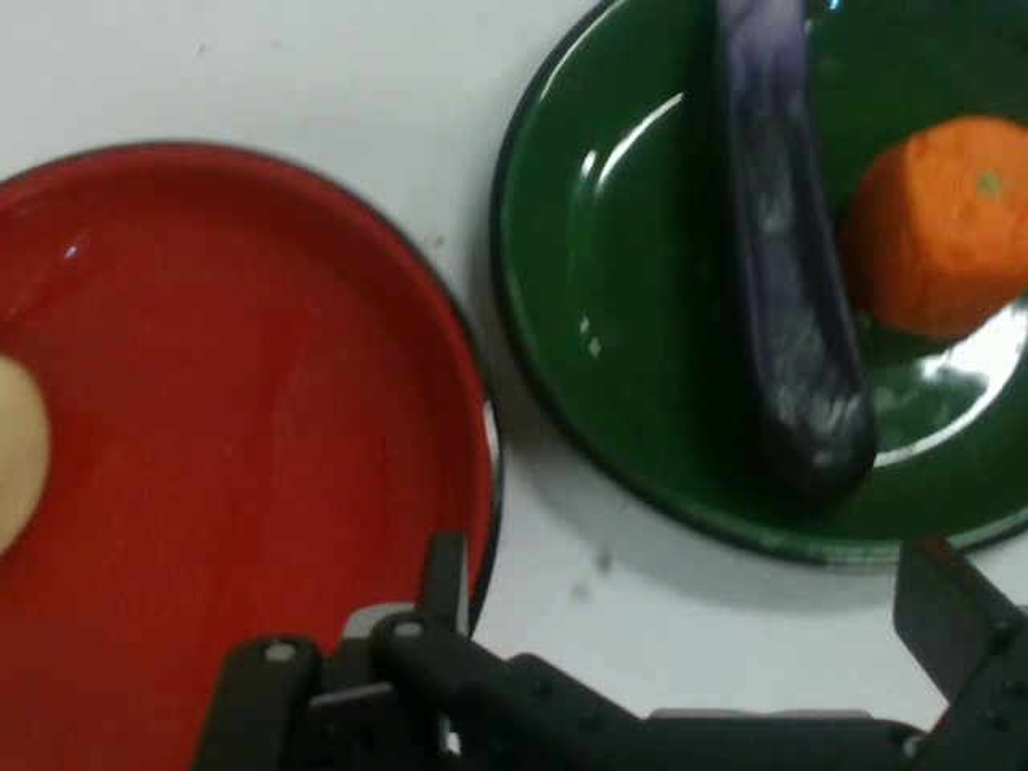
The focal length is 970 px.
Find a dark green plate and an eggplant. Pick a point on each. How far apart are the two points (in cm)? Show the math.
Dark green plate: at (612, 257), depth ≈ 34.5 cm
Eggplant: at (819, 434), depth ≈ 28.7 cm
Difference in the image plane ≈ 8.1 cm
Depth difference = 34.5 - 28.7 = 5.8 cm
Distance = √(difference in the image plane² + depth difference²) = √(8.1² + 5.8²) = 10.0 cm
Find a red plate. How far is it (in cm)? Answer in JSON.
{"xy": [251, 360], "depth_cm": 34.2}
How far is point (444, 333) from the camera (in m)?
0.309
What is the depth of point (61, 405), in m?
0.345
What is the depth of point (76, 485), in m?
0.336
